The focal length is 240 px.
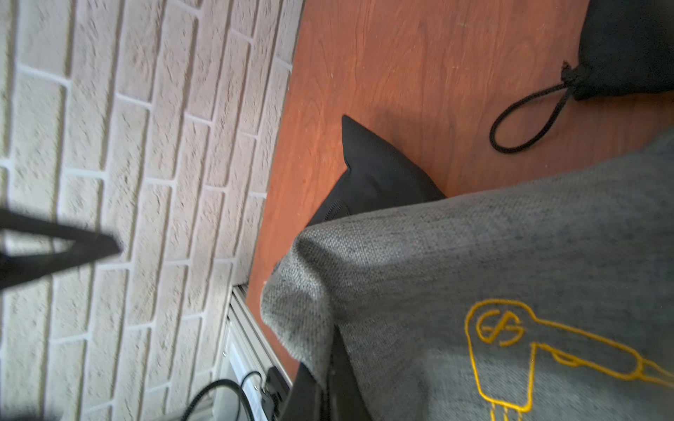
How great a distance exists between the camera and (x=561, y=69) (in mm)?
154

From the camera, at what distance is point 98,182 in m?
0.38

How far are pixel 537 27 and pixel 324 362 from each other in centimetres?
24.1

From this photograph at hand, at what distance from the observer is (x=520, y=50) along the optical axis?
0.566 feet

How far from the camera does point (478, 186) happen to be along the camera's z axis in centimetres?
18.5

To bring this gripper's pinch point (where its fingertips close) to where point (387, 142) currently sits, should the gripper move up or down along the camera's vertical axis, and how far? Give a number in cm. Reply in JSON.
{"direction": "up", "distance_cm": 11.3}

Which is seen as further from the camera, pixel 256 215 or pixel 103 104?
pixel 256 215

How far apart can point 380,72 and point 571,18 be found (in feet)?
0.51

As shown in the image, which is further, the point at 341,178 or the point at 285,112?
the point at 285,112

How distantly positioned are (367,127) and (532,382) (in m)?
0.24

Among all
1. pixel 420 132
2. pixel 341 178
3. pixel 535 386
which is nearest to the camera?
pixel 535 386

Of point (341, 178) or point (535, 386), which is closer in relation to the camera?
point (535, 386)

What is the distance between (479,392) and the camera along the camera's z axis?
0.440 feet

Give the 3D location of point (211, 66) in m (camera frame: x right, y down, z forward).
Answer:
(-0.214, -0.248, 0.448)

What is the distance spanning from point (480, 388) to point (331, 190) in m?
0.23

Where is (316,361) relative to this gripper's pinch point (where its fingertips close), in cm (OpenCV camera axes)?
(-0.3, -0.9, -2.7)

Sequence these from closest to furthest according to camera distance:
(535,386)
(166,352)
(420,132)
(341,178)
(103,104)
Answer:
(535,386), (420,132), (341,178), (103,104), (166,352)

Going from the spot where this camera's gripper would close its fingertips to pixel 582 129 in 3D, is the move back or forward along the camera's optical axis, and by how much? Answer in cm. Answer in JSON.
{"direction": "forward", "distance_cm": 5.0}

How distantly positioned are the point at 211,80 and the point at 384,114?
0.36m

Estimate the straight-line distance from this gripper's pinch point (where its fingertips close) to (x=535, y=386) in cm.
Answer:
12.2

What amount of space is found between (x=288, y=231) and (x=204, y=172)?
0.733 feet

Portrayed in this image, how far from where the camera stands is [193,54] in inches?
16.80

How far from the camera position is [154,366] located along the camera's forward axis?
1.615ft

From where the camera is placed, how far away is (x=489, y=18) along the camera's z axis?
190mm

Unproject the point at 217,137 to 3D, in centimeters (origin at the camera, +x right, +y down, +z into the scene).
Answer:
(-21.7, -13.0, 47.7)

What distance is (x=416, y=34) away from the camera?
239 mm

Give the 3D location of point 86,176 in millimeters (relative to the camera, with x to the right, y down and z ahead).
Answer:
(-371, -44, 367)
